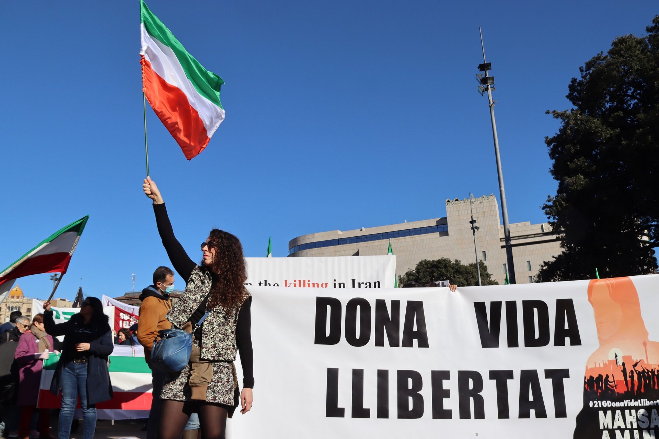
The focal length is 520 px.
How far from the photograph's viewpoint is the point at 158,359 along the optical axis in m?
2.64

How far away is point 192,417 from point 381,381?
194cm

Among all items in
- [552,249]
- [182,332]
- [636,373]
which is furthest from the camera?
[552,249]

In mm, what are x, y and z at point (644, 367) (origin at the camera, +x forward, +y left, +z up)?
(4434, -2705, -1272)

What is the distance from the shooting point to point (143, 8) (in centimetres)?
455

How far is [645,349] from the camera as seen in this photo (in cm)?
448

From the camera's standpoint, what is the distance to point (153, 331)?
420 centimetres

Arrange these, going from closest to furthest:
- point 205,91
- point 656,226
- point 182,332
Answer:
1. point 182,332
2. point 205,91
3. point 656,226

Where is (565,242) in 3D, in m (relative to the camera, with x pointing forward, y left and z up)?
(20.95, -9.57, -0.94)

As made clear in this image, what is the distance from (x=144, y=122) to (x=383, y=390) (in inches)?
117

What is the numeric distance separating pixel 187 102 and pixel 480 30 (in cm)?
1939

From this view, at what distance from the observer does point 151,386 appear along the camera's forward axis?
23.6 feet

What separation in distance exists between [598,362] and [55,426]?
7.31 meters

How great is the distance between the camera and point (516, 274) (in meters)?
74.9

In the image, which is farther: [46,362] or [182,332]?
[46,362]

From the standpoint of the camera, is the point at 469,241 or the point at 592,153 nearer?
the point at 592,153

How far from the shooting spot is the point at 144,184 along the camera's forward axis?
3.11 metres

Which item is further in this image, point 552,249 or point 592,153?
point 552,249

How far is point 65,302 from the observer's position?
2398 inches

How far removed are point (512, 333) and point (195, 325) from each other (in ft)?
9.91

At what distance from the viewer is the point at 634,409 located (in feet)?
14.1

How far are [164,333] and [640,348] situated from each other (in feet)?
13.2

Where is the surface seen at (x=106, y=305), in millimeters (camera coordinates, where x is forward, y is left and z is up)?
(13695, 5906, -2291)
